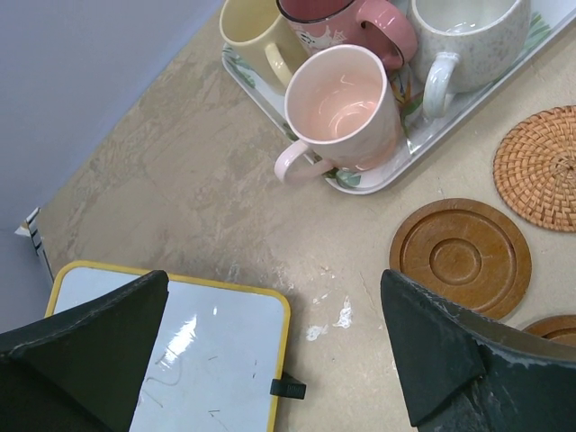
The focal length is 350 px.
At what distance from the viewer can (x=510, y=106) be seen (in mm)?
313

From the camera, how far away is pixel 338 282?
1.123 ft

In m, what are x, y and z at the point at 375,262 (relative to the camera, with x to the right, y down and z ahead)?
(0.079, 0.041, 0.332)

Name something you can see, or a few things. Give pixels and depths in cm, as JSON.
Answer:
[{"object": "tray", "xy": [370, 183], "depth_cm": 34.9}]

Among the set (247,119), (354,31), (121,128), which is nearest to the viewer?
(354,31)

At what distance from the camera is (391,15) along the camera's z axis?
0.830ft

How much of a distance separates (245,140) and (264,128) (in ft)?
0.09

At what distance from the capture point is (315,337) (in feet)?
1.11

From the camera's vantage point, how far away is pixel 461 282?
0.958 ft

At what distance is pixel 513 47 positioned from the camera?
26.5 centimetres

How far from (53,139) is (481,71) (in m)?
0.59

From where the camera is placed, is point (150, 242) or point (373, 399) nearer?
point (373, 399)

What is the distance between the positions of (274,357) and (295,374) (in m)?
0.04

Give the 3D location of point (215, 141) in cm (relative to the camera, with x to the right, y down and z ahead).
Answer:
(-10.0, -10.0, 45.3)

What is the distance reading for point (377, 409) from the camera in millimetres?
301

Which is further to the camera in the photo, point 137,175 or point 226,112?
point 137,175

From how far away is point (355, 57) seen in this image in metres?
0.29

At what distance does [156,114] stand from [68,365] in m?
0.50
